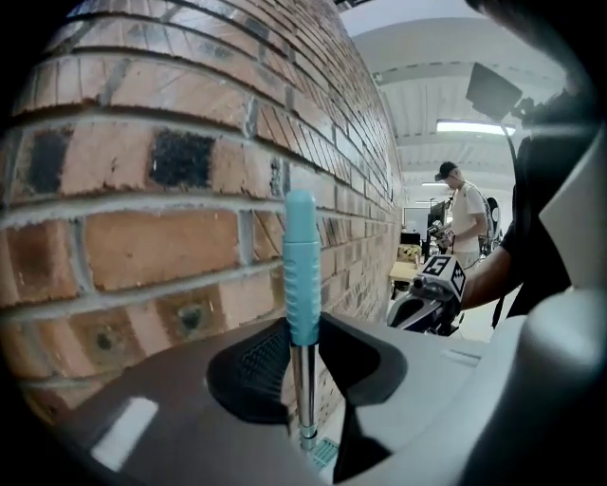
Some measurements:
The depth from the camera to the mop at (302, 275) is 0.088 metres.
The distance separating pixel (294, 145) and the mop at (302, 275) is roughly 0.156 metres.
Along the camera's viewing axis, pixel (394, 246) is 1.394 metres out.
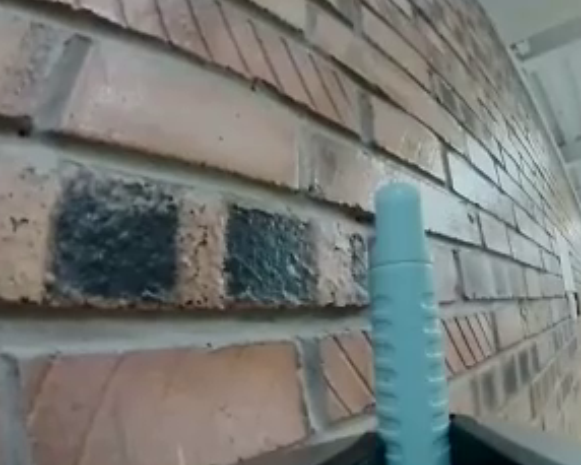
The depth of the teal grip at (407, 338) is 0.080 metres.
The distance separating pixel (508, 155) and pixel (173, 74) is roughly 0.607 metres.
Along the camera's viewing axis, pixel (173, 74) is 0.148 metres out.
